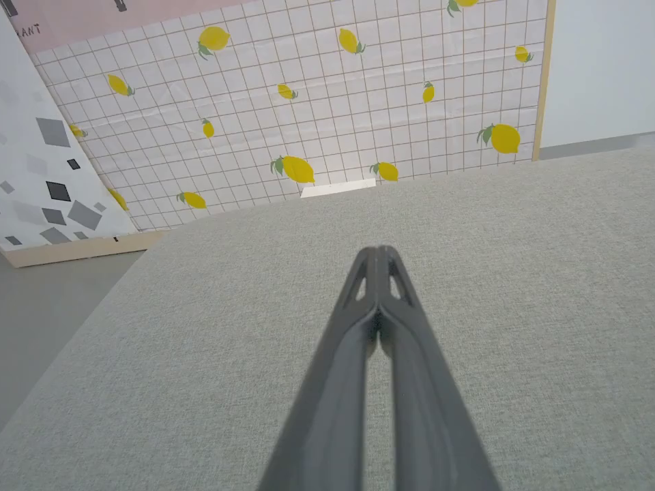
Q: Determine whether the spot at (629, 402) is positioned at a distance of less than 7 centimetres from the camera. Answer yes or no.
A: no
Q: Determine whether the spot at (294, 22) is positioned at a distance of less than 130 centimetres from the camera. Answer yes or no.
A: yes
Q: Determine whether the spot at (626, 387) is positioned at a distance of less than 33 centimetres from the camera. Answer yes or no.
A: yes
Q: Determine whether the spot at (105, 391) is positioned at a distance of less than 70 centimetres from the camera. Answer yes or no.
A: yes
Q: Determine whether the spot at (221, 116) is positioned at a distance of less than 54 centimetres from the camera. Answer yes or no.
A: no
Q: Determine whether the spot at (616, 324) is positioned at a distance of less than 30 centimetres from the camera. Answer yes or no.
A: yes
